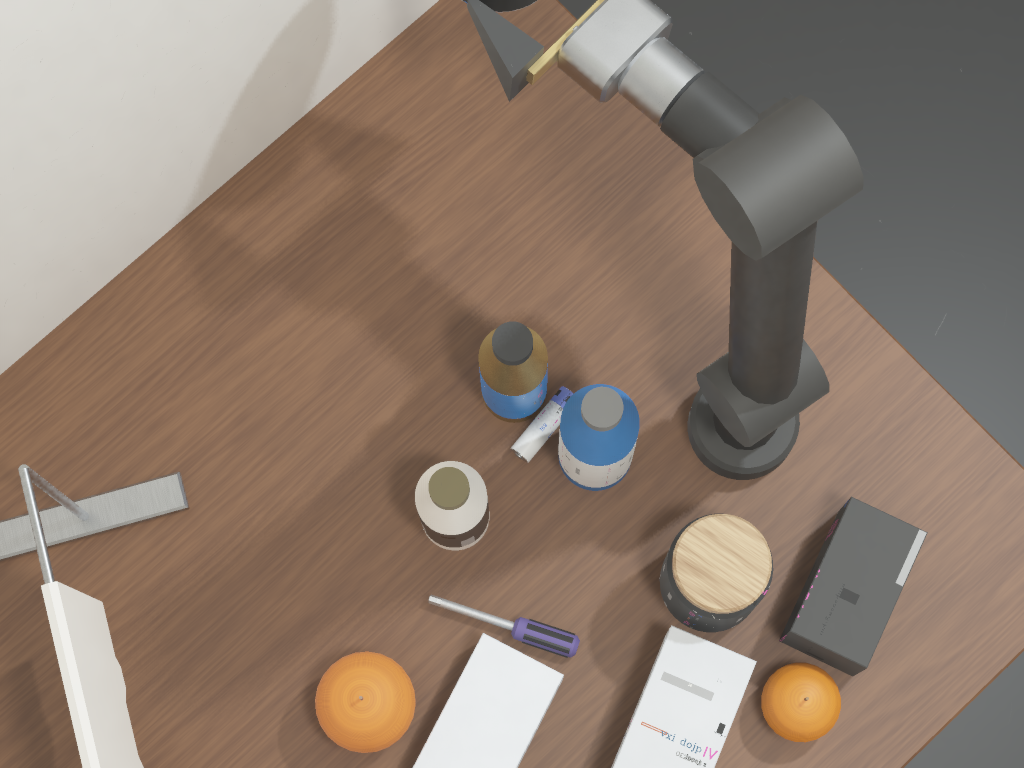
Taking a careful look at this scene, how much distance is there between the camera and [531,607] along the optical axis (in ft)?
5.26

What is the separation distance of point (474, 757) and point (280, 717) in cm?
16.0

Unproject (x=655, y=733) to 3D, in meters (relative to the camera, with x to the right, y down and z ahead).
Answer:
(0.106, 0.258, 1.513)

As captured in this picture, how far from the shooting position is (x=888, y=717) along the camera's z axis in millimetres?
1580

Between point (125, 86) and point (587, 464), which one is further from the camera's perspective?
point (587, 464)

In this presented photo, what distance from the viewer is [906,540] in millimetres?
1539

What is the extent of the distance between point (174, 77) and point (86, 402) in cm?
31.6

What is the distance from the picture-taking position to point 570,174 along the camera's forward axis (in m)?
1.68

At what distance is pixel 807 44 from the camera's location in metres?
2.38

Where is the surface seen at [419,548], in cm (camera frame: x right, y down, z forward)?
(-7.3, 13.0, 161.4)

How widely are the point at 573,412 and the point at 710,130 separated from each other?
260 millimetres

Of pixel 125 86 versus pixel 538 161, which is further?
pixel 538 161

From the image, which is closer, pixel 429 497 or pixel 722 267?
pixel 429 497

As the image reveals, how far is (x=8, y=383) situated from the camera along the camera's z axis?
1.65 meters

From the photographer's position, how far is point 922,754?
219.3 cm

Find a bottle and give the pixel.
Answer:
(597,436)

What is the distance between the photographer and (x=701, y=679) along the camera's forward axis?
152.1 cm

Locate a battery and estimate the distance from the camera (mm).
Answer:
[541, 426], 1616 mm

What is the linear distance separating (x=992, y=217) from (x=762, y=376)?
1.02m
